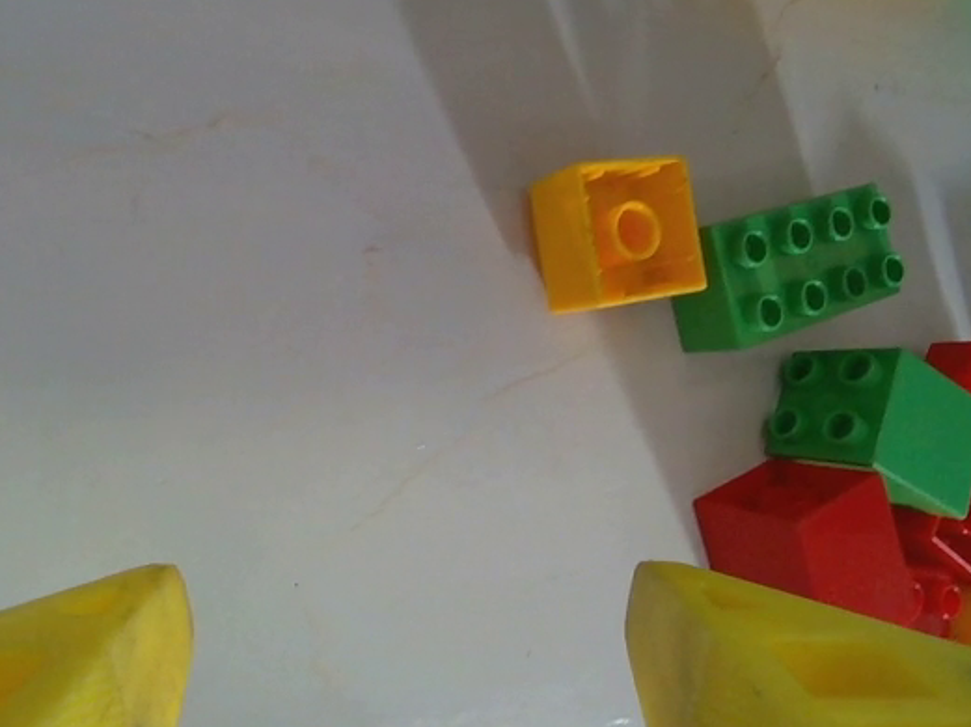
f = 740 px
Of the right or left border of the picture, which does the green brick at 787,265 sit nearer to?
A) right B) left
A) right
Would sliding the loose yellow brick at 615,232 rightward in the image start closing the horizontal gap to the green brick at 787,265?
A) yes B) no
A) yes
